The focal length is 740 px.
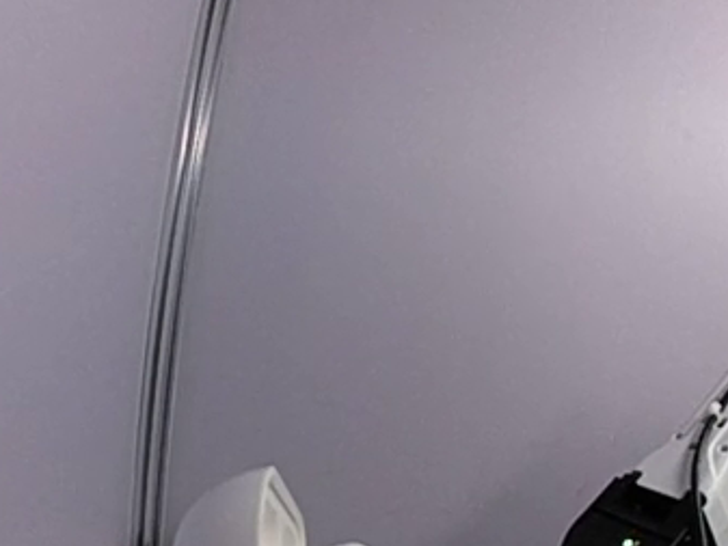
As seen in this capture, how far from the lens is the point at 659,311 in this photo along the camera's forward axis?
0.765m

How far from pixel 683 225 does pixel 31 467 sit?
75.6cm

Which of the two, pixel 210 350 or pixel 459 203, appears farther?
pixel 210 350

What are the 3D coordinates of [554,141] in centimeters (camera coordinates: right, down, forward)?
(21.5, -15.2, 81.5)

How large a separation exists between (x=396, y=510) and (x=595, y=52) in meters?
0.586

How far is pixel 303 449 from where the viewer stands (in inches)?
34.36

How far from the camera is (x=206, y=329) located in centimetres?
92.4

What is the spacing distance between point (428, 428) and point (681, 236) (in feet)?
1.185

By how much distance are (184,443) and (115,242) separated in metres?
0.279

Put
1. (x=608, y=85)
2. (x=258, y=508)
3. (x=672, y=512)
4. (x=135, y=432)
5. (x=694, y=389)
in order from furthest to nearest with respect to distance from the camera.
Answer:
(x=135, y=432)
(x=608, y=85)
(x=694, y=389)
(x=672, y=512)
(x=258, y=508)

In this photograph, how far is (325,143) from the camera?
89.6cm

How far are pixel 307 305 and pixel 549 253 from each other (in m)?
0.293

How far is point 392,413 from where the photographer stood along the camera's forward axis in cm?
84.5

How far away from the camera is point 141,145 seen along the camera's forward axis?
857 mm

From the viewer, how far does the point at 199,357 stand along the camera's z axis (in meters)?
0.924

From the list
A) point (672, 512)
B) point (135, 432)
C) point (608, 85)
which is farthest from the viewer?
point (135, 432)

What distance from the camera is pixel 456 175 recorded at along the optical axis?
845mm

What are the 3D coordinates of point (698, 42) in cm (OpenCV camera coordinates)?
(38.6, -27.6, 77.2)

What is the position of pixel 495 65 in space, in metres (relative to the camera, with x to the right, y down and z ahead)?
(0.154, -0.247, 0.842)

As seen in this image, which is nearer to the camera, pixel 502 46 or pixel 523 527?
pixel 523 527

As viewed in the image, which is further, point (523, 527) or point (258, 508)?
point (523, 527)

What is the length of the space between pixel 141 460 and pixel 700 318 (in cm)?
70.9

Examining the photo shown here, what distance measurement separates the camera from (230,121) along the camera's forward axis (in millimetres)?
939
